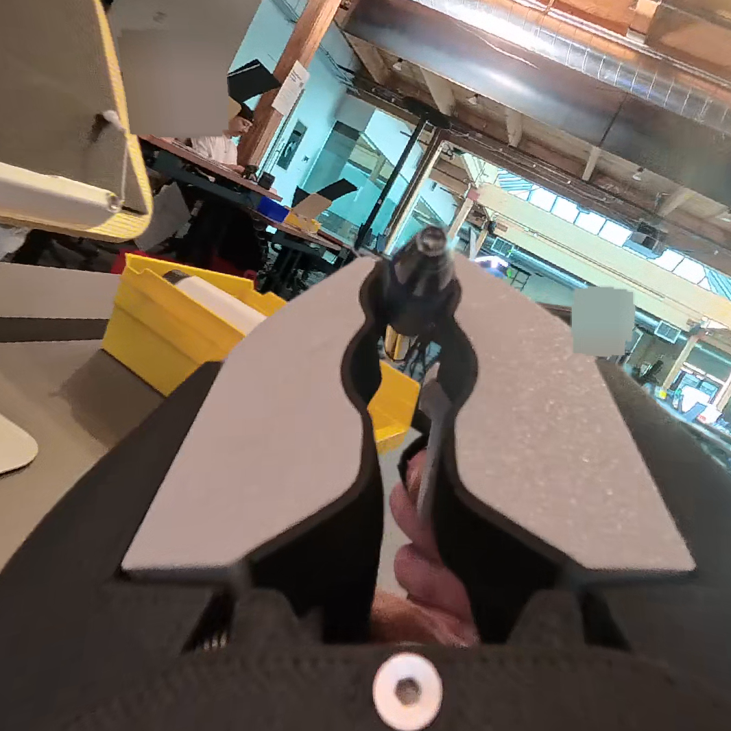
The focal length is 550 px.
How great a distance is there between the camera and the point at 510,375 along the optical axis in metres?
0.089

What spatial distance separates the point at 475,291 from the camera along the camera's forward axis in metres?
0.109

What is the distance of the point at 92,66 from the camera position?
0.396 meters

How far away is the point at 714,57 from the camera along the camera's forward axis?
11.315 ft

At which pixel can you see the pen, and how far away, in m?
[419, 271], 0.103 m

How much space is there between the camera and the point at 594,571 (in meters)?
0.063

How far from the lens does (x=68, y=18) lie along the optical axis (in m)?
0.383

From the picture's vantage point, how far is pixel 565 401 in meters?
0.083

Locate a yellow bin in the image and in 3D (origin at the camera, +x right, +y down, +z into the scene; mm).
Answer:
(173, 321), at (-176, -50, 545)

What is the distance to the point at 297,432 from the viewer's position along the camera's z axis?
83 mm
